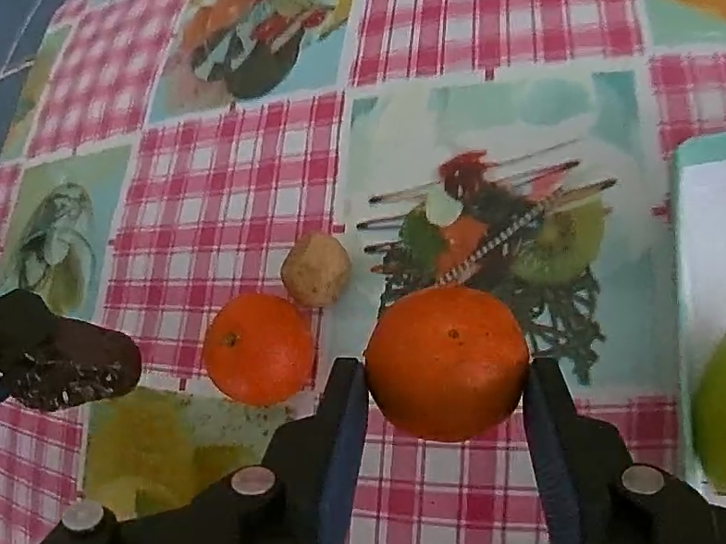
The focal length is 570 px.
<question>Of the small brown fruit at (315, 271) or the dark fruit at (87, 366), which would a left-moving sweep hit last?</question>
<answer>the dark fruit</answer>
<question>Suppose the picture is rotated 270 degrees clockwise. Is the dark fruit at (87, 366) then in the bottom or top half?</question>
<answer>bottom</answer>
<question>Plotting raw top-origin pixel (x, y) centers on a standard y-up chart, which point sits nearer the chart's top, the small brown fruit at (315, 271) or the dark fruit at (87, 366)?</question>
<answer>the dark fruit</answer>
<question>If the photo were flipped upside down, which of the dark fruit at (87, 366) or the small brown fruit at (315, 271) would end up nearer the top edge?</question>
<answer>the dark fruit</answer>
